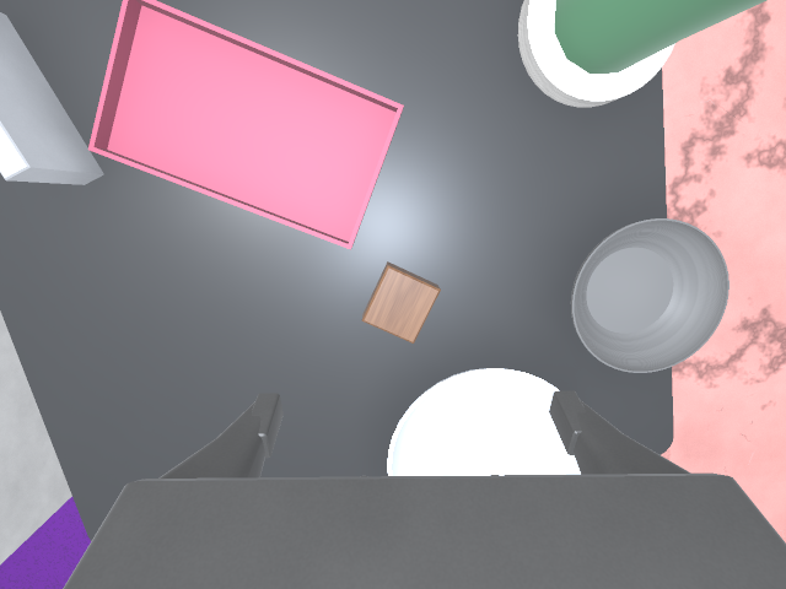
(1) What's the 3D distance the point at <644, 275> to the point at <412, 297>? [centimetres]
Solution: 16 centimeters
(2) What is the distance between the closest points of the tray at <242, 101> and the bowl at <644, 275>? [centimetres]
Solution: 14 centimeters
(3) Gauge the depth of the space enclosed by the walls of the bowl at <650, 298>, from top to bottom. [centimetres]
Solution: 2 centimeters
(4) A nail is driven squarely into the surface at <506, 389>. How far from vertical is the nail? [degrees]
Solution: 37 deg
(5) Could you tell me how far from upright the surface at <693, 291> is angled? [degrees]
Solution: 48 deg
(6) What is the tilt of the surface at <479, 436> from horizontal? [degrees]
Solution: 0 deg
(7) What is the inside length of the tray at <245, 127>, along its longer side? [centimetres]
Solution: 16 centimeters
